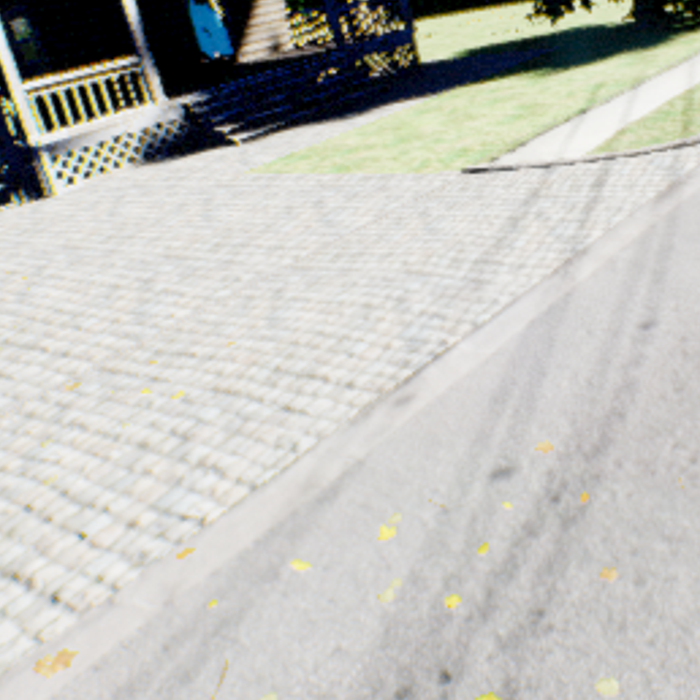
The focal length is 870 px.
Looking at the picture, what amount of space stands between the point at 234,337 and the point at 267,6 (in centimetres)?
1974

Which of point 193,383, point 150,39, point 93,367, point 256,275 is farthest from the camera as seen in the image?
point 150,39

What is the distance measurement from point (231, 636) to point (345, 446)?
1483 mm

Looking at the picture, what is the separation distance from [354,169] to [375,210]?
263 centimetres

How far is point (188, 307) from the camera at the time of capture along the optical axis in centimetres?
927

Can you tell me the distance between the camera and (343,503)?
5283mm

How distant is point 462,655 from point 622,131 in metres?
8.55

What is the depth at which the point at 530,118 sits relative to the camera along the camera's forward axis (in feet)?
44.4

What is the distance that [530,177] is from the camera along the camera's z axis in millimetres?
10127

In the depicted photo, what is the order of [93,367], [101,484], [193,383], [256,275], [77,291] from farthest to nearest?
[77,291], [256,275], [93,367], [193,383], [101,484]

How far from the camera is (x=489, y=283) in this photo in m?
7.52

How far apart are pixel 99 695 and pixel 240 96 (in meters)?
15.9

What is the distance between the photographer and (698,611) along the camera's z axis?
146 inches

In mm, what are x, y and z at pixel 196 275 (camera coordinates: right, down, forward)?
(-1595, -911, 10234)

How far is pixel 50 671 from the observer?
483cm

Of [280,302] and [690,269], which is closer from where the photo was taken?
[690,269]

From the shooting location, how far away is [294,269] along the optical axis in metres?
9.44

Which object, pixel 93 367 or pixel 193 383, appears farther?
pixel 93 367

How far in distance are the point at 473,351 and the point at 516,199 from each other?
3.51m

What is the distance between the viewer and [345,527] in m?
5.07

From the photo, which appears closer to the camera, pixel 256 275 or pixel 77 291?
pixel 256 275

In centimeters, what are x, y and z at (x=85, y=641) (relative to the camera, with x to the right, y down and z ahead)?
(-117, 131, 495)

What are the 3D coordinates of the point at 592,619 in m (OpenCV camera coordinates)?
(1.06, 1.13, 3.89)
